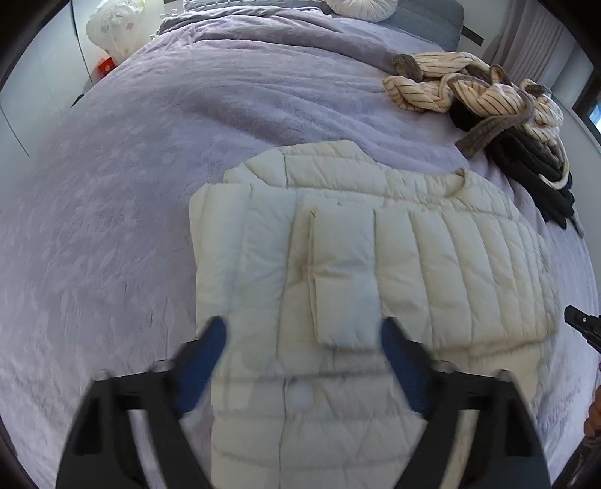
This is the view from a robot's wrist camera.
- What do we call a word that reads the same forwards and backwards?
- It is called a palindrome.
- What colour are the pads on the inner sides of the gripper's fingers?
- The pads are dark blue.
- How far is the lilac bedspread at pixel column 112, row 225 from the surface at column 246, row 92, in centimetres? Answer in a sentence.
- The estimated distance from the surface at column 246, row 92 to the lilac bedspread at pixel column 112, row 225 is 29.2 centimetres.
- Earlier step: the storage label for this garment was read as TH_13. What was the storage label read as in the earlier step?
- It was TH_13.
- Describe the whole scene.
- A cream quilted jacket lies partly folded on a bed with a pale purple cover, with the two gripper fingers in front of it. A bundle of striped and black fabric sits near the top right. Part of a hand and some dark equipment can be seen at the right edge.
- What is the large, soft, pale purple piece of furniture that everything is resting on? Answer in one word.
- Bed
